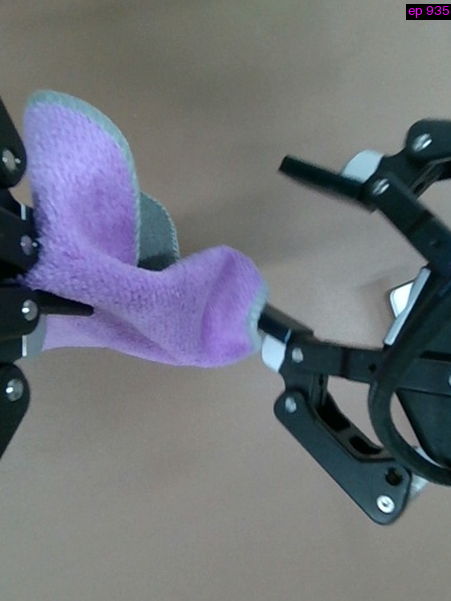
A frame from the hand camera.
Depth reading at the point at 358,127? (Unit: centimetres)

57.6

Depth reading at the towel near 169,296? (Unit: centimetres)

15.8

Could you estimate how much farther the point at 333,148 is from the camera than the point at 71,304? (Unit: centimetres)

42.2

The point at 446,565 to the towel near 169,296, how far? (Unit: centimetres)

61.2

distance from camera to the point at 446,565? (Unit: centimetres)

57.6

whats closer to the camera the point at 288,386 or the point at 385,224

point at 288,386

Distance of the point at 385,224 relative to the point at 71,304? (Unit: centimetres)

50.7

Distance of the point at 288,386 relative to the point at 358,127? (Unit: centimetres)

47.3

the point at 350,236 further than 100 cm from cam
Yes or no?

no

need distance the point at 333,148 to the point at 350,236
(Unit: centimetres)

10.5

